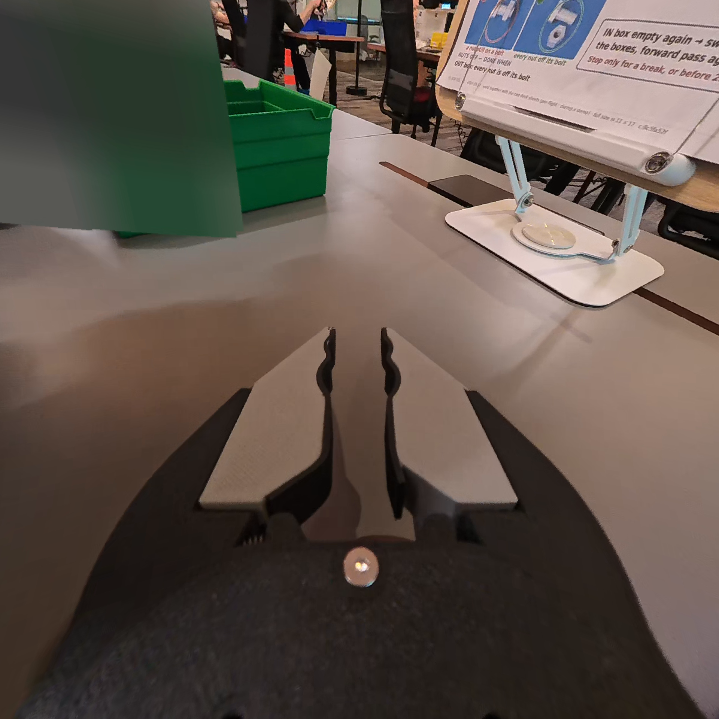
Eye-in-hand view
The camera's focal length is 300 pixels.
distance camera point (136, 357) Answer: 23cm.
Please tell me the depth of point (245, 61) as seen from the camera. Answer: 193cm.
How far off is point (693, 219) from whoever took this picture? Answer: 131cm.
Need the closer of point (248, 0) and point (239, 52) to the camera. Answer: Point (248, 0).
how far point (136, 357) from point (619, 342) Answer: 40cm.
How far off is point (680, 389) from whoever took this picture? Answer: 24cm.
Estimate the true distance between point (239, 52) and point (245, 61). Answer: 212cm.
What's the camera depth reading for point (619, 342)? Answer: 27cm.
